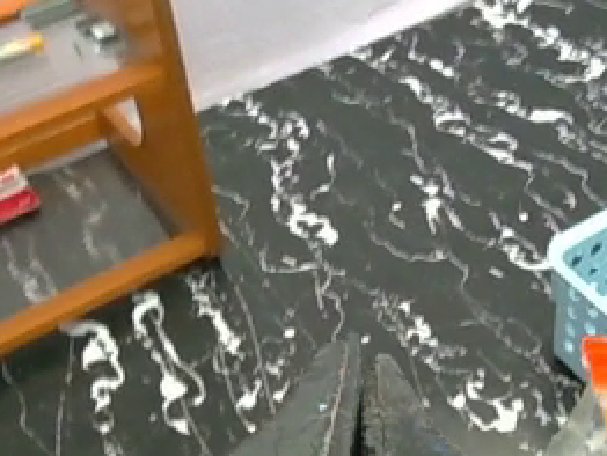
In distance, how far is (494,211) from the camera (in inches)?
25.24

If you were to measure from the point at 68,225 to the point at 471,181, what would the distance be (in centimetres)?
29.6

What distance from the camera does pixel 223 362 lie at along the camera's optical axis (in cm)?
56.5

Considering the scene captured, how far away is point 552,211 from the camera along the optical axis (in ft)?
2.08

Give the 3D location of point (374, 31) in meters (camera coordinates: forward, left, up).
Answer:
(0.825, -0.065, 0.177)

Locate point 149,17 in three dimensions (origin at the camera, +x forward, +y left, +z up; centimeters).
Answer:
(50.3, 8.2, 11.4)

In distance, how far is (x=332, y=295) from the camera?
598 mm

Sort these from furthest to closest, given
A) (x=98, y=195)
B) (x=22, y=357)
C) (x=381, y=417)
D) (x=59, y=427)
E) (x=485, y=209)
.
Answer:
(x=98, y=195)
(x=485, y=209)
(x=22, y=357)
(x=59, y=427)
(x=381, y=417)

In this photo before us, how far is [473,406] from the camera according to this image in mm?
521

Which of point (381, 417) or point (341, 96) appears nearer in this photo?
point (381, 417)

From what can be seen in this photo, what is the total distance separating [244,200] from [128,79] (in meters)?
0.18

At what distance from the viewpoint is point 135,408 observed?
546mm

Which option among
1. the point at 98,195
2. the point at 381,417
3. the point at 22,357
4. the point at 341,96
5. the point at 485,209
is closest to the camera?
the point at 381,417

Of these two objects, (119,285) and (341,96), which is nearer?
(119,285)

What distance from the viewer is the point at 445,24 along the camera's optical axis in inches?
32.63

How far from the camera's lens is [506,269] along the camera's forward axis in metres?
0.60

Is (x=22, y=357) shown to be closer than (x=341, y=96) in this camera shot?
Yes

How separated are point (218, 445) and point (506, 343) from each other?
184 millimetres

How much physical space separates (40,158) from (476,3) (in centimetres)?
42.0

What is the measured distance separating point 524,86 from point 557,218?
16.2cm

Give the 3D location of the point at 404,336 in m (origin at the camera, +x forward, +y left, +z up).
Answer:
(0.565, -0.064, -0.068)

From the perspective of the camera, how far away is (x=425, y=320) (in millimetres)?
573

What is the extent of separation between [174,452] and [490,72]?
425mm
